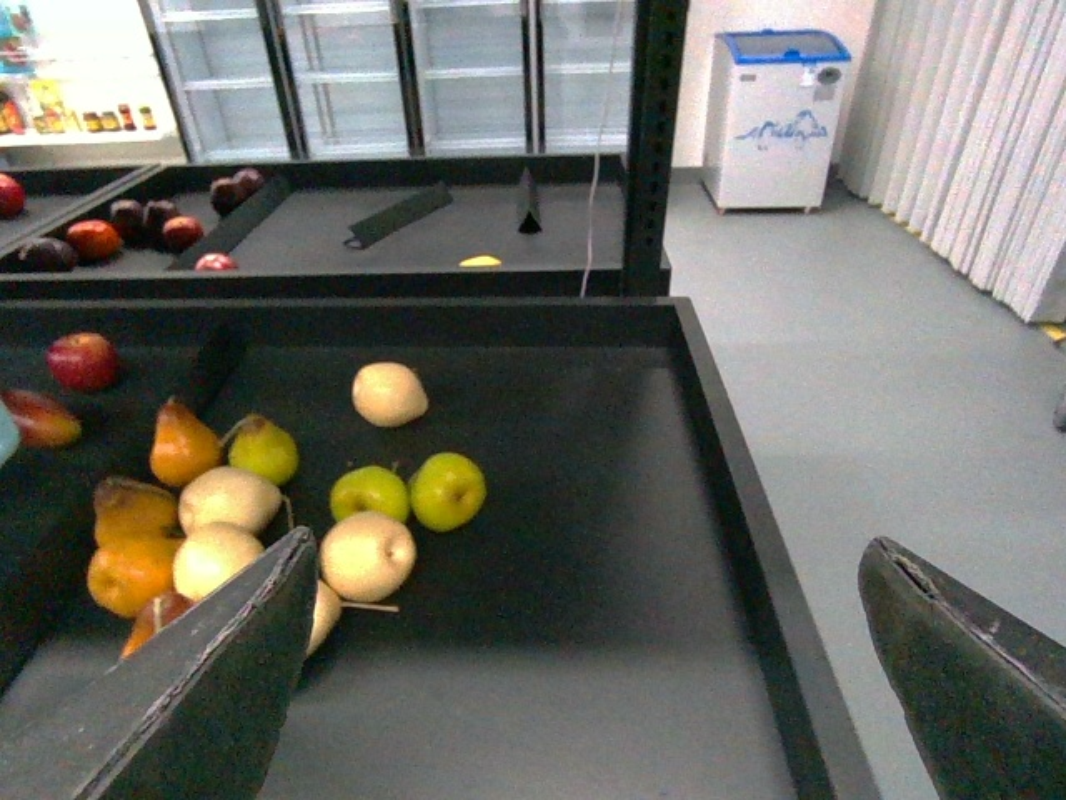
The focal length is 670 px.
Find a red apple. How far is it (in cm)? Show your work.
Position in the image: (84, 357)
Edge pixels: (82, 332), (82, 392)
Size in pixels = 392 − 332 = 60 px
Real size ≈ 8.4 cm
Distance = focal length × real size ÷ size in pixels = 670 × 8.4 ÷ 60 = 93.8 cm
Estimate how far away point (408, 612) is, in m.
0.584
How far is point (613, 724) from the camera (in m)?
0.502
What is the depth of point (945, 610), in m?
0.081
